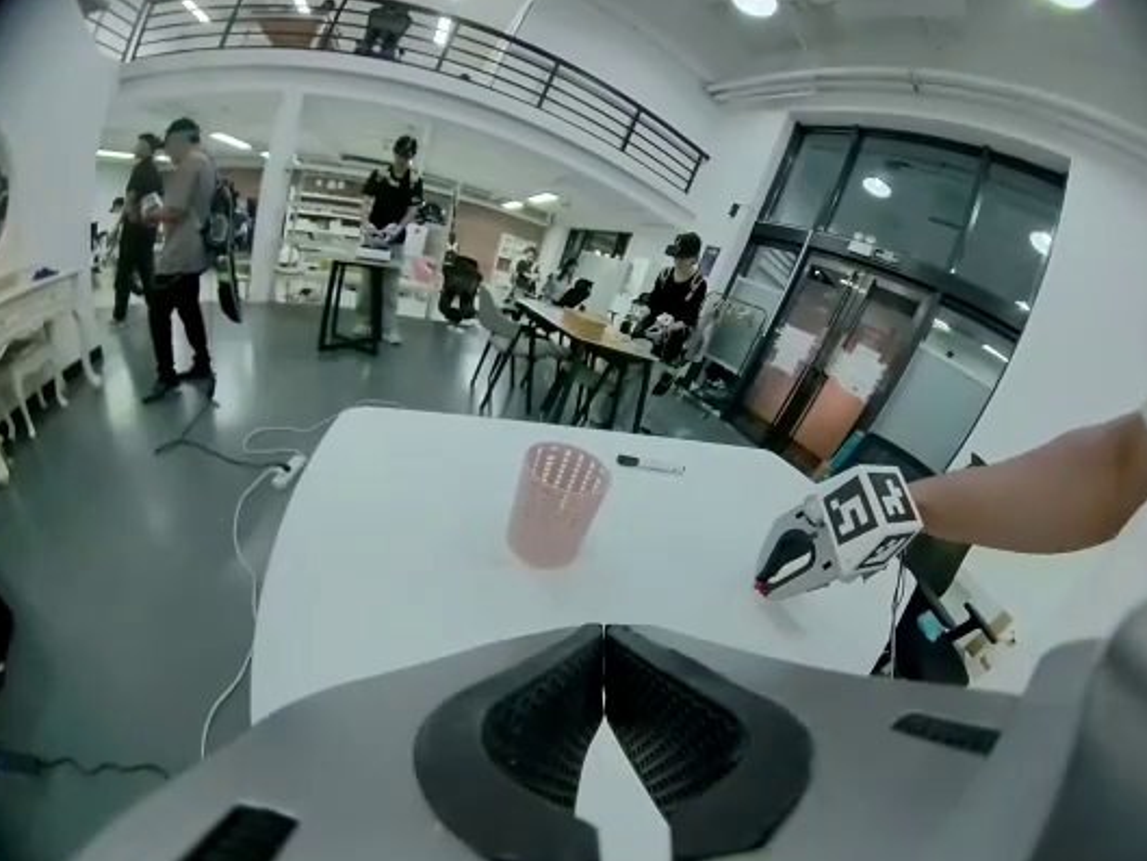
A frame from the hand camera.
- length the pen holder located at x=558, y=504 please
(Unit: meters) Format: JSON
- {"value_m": 0.129}
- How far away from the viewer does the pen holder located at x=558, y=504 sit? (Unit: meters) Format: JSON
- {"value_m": 0.293}
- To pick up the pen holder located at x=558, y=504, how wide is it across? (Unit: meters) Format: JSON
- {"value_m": 0.076}
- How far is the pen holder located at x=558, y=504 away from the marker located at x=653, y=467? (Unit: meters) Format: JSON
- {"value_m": 0.356}
